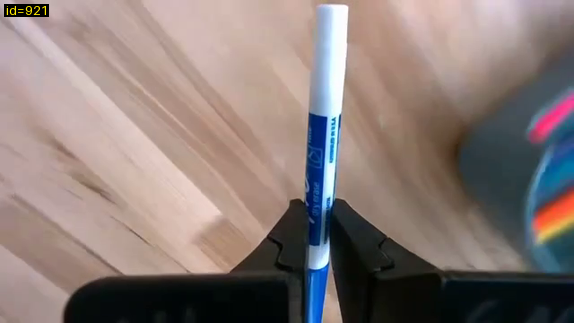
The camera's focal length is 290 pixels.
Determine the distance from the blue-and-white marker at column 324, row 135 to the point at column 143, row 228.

Around 6.8 in

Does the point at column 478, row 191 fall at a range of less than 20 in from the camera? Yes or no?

Yes

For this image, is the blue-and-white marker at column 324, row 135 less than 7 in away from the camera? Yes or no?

Yes

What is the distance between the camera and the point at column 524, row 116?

Around 6.3 in

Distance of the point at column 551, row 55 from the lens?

Around 7.3 in

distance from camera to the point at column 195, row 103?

Around 7.2 in

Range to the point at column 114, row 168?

Around 7.5 in

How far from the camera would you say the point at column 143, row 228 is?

Around 8.0 in

